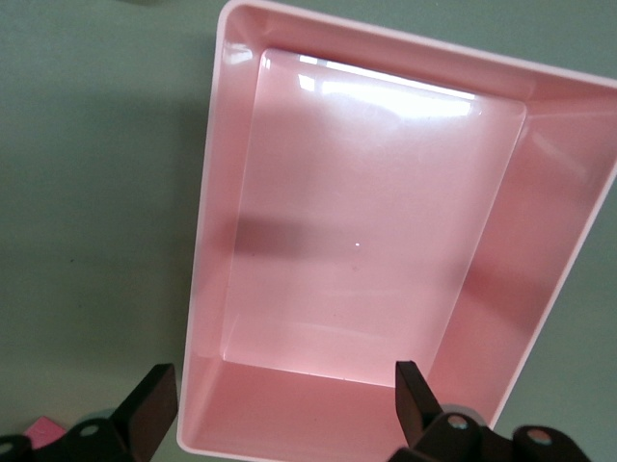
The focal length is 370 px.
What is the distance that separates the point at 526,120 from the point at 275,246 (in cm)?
23.5

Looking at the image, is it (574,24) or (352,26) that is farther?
(574,24)

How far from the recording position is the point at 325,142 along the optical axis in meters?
0.310

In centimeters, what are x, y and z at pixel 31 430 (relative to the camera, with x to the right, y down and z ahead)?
(-30.2, 21.5, 40.1)

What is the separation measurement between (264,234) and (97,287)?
17.2 cm

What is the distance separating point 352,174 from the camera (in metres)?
0.319

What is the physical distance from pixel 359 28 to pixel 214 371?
1.046ft

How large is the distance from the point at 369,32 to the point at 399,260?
0.206 metres

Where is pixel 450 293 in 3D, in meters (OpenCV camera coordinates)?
(0.135, 0.058, 0.358)

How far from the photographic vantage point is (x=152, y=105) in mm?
300

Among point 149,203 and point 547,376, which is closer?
point 149,203

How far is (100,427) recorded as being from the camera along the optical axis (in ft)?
0.342

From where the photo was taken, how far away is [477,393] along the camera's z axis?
30.7 centimetres

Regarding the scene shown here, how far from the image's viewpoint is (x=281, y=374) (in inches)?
15.08

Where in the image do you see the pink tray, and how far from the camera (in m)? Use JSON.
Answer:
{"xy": [207, 192], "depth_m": 0.228}

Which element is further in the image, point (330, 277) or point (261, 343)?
point (261, 343)

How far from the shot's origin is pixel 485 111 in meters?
0.300

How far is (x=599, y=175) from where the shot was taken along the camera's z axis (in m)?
0.226
